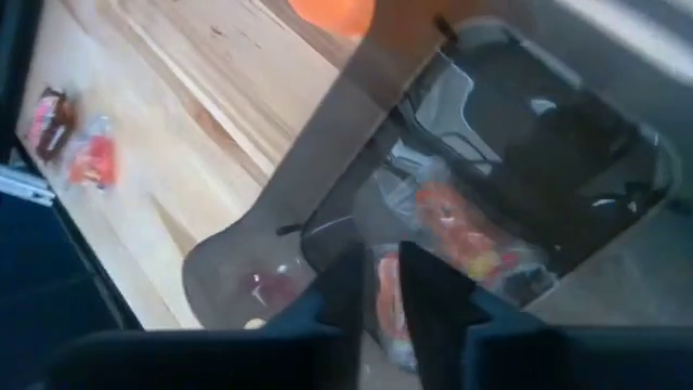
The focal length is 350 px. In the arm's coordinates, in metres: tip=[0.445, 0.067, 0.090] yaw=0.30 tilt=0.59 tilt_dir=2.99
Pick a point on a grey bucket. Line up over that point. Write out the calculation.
Grey bucket: pixel (520, 142)
Going straight down, the gripper lands at: (457, 218)
Offset right in the picture ≈ 0.026 m
Offset up in the picture ≈ 0.038 m
Picture right, in the arm's axes = (cos(yaw), sin(yaw)) = (cos(0.30), sin(0.30)) = (0.955, 0.296)
Picture up, in the arm's axes = (-sin(yaw), cos(yaw)) = (-0.296, 0.955)
Move = offset right * picture right + offset up * picture up = 0.026 * (0.955, 0.296) + 0.038 * (-0.296, 0.955) = (0.014, 0.044) m
New position = tip + move = (0.445, 0.067) + (0.014, 0.044) = (0.459, 0.111) m
Length of the move = sqrt(0.014^2 + 0.044^2) = 0.046 m
Lined up before moving (within 0.02 m)? 0.046 >= 0.02, so no
